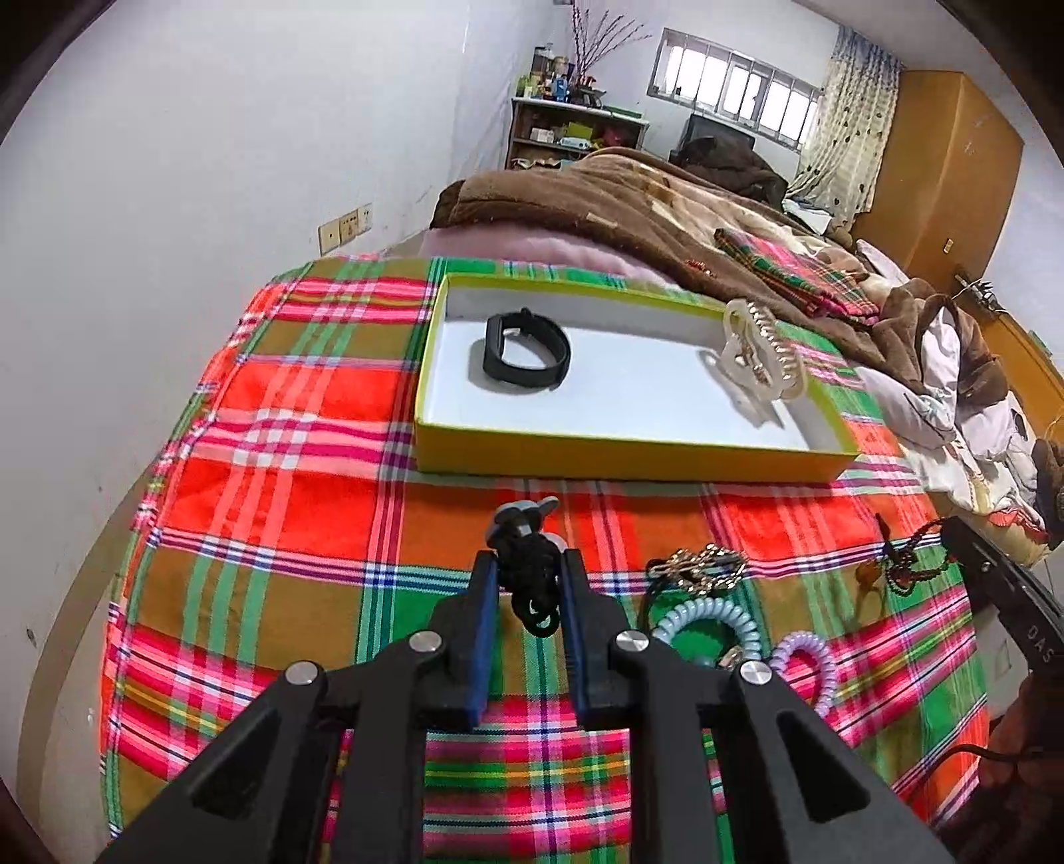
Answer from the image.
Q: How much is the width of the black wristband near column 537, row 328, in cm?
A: Looks like 5.3 centimeters.
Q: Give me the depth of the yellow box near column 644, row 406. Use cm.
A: About 24.6 centimeters from the camera.
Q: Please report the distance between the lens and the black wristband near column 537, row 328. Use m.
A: Somewhere near 0.264 meters.
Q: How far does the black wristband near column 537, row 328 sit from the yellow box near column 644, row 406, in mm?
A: Best guess: 87 millimeters.
